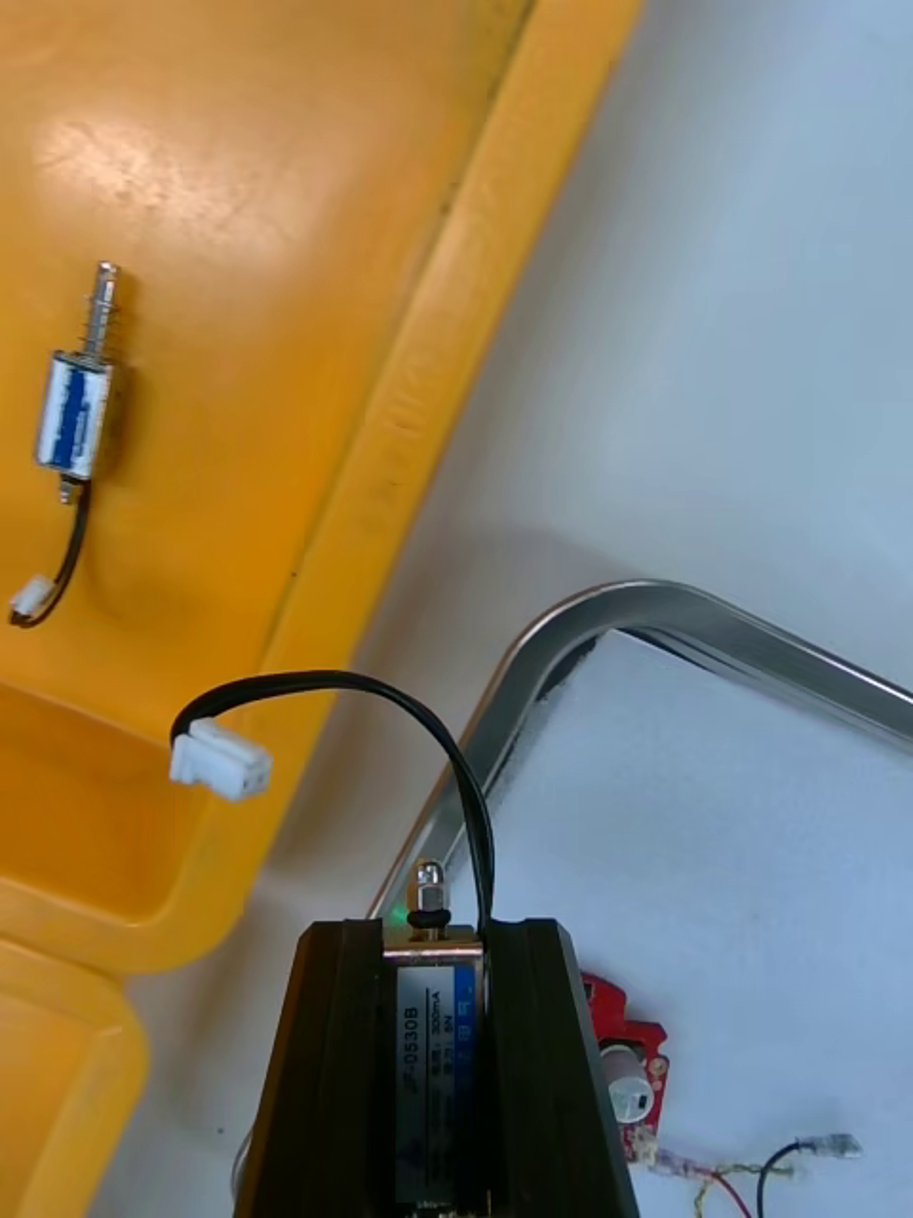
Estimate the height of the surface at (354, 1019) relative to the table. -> It's 14.5 centimeters up.
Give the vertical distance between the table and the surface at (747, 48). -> Its height is 0.0 centimeters.
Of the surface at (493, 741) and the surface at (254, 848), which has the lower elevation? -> The surface at (493, 741) is lower.
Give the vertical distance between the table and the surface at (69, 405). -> Its height is 2.1 centimeters.
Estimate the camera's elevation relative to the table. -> It's 21.3 centimeters up.
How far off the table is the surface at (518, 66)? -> Its height is 6.9 centimeters.
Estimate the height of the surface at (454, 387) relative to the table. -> Its height is 6.9 centimeters.
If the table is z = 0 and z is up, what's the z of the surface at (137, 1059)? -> Its height is 6.7 centimeters.
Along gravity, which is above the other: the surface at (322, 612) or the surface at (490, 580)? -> The surface at (322, 612) is higher.
